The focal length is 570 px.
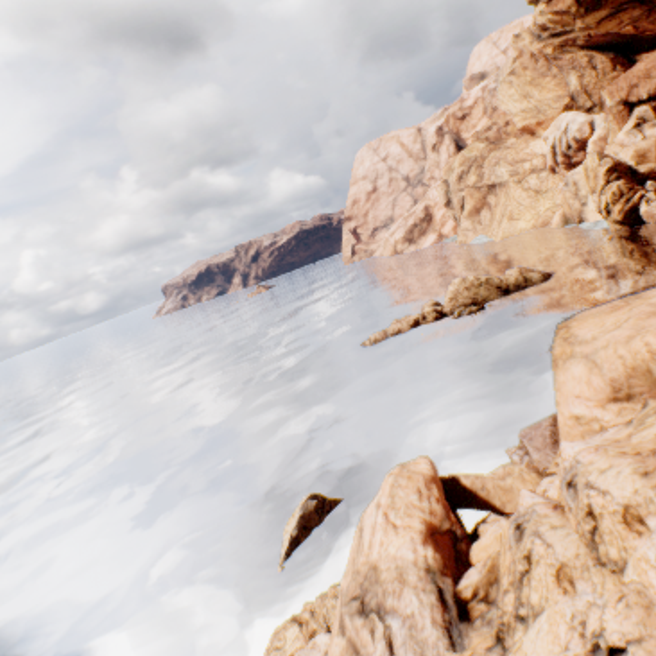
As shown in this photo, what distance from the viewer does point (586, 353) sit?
31.2ft

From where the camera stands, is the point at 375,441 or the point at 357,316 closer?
the point at 375,441

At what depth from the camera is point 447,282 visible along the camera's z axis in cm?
6540

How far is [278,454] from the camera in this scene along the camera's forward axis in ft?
111

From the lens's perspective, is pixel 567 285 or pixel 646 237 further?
pixel 646 237

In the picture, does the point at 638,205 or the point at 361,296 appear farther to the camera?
the point at 361,296

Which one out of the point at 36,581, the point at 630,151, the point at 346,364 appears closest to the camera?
the point at 36,581

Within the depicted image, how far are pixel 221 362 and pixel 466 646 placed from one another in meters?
62.9

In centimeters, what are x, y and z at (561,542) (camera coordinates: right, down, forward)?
(309, 274, 810)

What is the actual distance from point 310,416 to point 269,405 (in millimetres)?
6959

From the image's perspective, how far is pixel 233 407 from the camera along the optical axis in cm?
4751

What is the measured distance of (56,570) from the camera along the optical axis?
3039 centimetres

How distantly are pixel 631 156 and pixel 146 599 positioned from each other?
5928 centimetres

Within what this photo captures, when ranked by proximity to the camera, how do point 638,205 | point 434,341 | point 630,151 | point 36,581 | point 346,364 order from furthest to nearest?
point 630,151 → point 638,205 → point 346,364 → point 434,341 → point 36,581

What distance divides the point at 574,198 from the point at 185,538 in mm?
60546

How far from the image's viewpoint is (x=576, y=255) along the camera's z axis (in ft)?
177

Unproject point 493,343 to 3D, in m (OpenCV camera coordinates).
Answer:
(10.87, 0.75, 38.06)

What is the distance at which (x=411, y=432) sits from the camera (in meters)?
29.6

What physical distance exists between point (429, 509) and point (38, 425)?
76892 mm

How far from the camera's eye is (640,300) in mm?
9659

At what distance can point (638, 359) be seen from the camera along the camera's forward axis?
8.40 m

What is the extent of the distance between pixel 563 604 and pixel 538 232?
246ft

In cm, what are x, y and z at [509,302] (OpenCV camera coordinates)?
(1473, -237, 4647)
